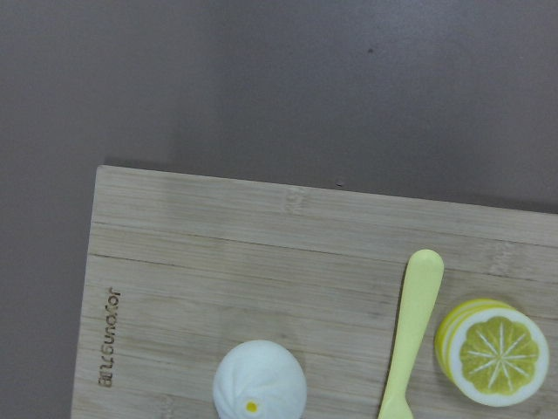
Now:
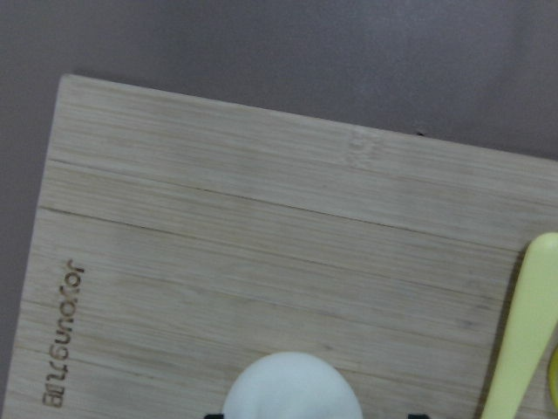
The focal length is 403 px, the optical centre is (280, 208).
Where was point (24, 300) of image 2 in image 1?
[83, 316]
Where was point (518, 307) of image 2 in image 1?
[405, 301]
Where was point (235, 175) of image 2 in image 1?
[214, 224]
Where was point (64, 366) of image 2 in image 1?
[111, 358]
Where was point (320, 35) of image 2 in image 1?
[265, 124]
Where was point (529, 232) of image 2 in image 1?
[411, 249]
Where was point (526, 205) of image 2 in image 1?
[407, 231]
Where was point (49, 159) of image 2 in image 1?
[93, 222]
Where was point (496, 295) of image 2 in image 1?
[393, 294]
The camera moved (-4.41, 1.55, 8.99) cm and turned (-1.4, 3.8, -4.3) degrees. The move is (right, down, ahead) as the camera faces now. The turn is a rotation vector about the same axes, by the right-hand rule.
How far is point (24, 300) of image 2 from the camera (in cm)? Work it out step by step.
Match in image 1: (83, 316)
Lens distortion: small
With the camera's turn undone = (83, 316) rotated by (1.4, -3.8, 4.3) degrees = (43, 293)
Shift in x = 43 − 24 = 19 px
Pixels from centre = 43 − 280 = -237 px
Depth = (focal length × move right − pixels from centre × move ahead) ÷ shift = (403 × (-4.41) − (-237) × 8.99) ÷ 19 = (-1777.23 − (-2130.63)) ÷ 19 = 353.4 ÷ 19 = 18.6 cm
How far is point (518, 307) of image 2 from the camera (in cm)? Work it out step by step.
Match in image 1: (405, 301)
Lens distortion: small
With the camera's turn undone = (405, 301) rotated by (1.4, -3.8, 4.3) degrees = (369, 297)
Shift in x = 369 − 518 = -149 px
Pixels from centre = 369 − 280 = 89 px
Depth = (focal length × move right − pixels from centre × move ahead) ÷ shift = (403 × (-4.41) − 89 × 8.99) ÷ (-149) = (-1777.23 − 800.11) ÷ (-149) = -2577.34 ÷ (-149) = 17.3 cm
